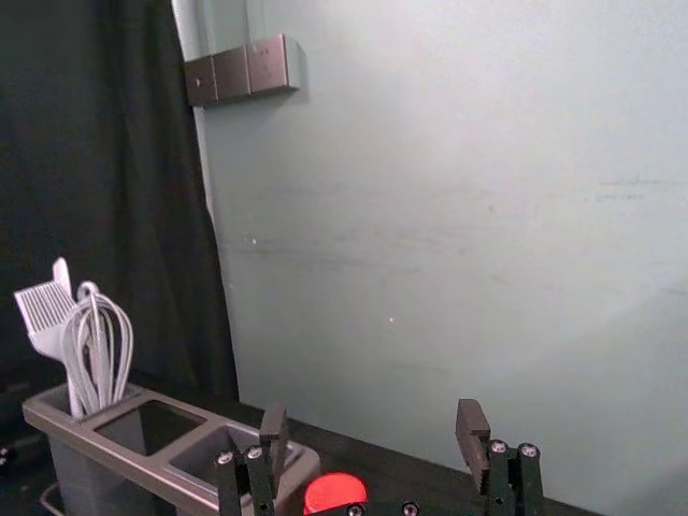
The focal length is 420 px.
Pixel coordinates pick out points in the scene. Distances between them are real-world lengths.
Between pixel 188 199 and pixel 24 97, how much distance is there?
12.79 inches

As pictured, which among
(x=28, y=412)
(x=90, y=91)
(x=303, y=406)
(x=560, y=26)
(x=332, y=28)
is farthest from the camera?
(x=303, y=406)

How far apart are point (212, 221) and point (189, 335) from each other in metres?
0.268

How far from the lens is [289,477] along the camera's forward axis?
0.727ft

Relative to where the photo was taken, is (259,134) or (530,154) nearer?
(530,154)

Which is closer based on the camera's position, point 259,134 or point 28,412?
point 28,412

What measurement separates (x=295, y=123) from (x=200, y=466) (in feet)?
2.196

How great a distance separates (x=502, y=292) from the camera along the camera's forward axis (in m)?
0.676

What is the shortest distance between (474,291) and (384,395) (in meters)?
0.289

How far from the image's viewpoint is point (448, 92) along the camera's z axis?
0.650 meters

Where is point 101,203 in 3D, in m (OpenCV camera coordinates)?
(-0.473, -0.108, 0.823)

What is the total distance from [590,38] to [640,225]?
0.255 metres

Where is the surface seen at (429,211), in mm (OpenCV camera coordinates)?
(144, -80, 707)

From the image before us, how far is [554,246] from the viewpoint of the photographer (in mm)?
623

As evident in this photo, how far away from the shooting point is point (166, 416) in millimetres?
290

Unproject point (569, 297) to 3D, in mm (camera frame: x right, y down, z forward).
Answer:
(337, 57, 628)

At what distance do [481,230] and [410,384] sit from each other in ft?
1.065

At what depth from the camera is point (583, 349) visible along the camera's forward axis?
0.634 meters

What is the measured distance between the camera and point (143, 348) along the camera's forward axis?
3.032ft

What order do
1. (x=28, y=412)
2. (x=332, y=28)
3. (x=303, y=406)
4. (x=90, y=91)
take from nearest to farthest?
1. (x=28, y=412)
2. (x=332, y=28)
3. (x=90, y=91)
4. (x=303, y=406)

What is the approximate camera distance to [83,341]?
30.5cm

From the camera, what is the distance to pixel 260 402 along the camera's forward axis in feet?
3.351

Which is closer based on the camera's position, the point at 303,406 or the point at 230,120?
the point at 230,120
